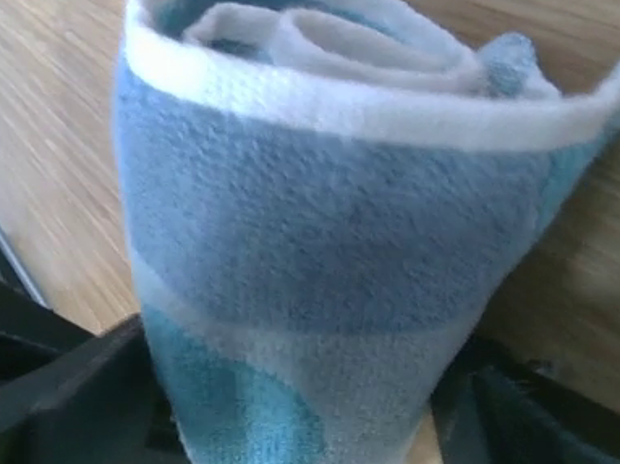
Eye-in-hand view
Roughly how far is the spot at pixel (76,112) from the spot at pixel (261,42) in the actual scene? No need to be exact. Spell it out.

twenty-four centimetres

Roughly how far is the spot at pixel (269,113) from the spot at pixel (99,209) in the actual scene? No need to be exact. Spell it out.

twenty-five centimetres

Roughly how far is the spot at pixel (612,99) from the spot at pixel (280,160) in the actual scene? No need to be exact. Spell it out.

six centimetres

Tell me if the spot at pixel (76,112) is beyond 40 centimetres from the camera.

no

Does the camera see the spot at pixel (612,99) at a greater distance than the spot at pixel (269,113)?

yes

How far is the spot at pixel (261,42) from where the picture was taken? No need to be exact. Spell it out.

ten centimetres

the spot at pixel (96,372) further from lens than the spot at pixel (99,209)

no

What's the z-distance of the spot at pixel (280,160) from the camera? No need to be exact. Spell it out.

eight centimetres

